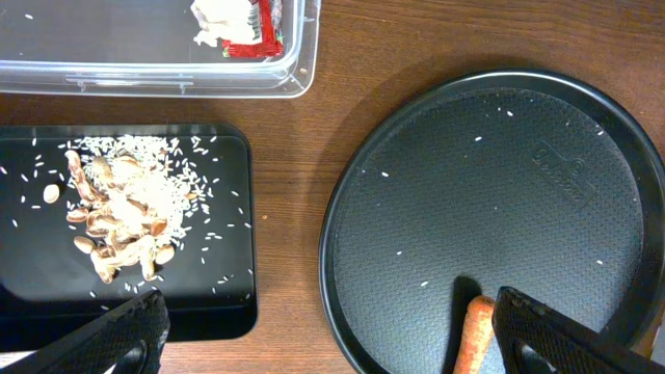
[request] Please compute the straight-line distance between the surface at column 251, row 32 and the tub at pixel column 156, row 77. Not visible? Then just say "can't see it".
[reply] about 3.7 inches
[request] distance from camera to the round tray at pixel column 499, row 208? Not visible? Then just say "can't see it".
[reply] about 13.4 inches
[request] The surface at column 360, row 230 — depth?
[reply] about 12.9 inches
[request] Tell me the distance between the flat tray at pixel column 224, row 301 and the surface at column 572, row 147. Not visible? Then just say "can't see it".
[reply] about 14.9 inches
